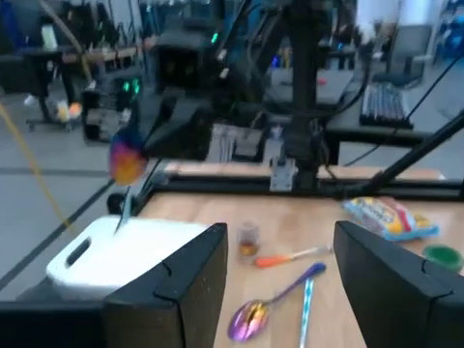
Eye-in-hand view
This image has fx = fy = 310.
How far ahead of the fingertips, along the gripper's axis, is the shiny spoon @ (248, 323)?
227 mm
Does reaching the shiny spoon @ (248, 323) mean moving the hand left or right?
left
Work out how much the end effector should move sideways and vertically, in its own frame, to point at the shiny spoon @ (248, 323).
left 12 mm / down 269 mm
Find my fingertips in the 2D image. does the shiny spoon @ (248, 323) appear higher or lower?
lower
